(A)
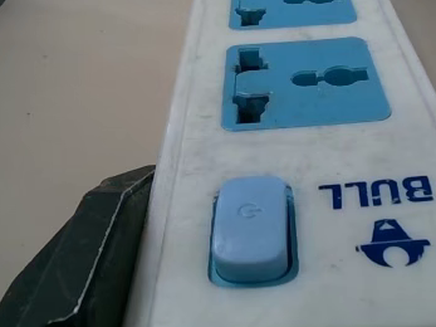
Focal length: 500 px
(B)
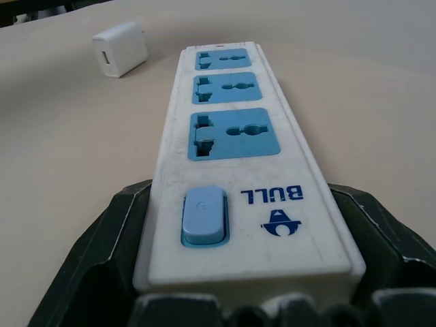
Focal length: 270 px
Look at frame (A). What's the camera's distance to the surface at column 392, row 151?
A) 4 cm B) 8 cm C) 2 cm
B
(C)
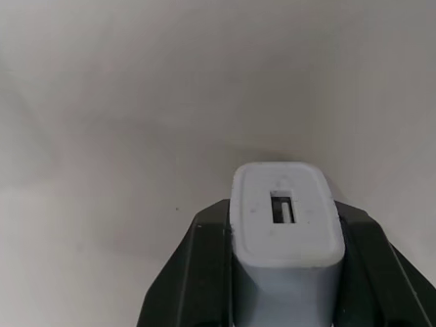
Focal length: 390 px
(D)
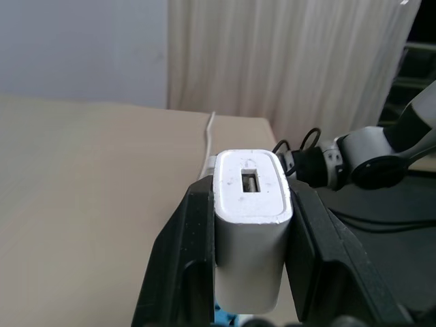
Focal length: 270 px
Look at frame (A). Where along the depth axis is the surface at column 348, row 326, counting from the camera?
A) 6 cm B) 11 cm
A
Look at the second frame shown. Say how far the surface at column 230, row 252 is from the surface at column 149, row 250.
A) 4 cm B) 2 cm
B
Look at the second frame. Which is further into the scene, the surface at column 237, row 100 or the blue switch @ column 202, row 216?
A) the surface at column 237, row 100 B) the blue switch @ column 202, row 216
A
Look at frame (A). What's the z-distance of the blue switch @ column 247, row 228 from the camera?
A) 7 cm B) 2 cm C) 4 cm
A
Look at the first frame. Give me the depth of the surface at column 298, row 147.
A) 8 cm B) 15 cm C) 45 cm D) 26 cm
A
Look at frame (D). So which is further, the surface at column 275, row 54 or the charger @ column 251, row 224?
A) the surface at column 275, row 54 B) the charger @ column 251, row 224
A
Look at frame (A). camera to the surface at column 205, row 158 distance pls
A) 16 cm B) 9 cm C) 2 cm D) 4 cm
B
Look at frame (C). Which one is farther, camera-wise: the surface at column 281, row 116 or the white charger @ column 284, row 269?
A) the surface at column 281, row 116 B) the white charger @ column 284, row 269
A
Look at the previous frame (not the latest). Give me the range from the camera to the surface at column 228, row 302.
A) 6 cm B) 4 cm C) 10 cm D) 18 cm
A
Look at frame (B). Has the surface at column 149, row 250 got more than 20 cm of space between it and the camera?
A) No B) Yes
A
